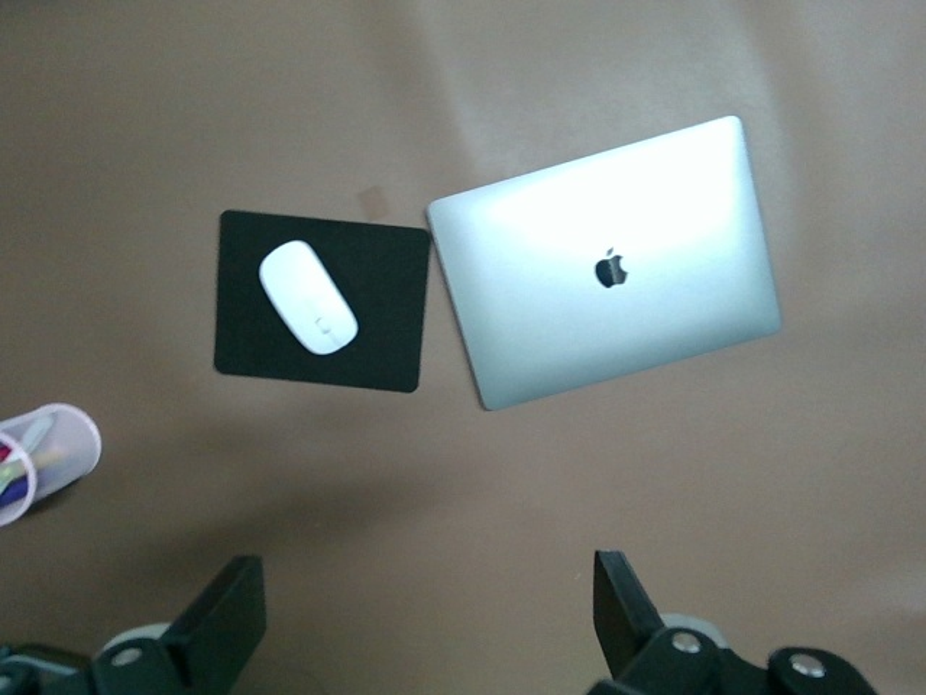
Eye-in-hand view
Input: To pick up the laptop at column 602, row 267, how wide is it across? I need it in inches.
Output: Maybe 8.3 inches.
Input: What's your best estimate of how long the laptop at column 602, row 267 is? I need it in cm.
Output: Around 30.4 centimeters long.
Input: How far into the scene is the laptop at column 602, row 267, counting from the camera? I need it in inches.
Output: Close to 21.1 inches.
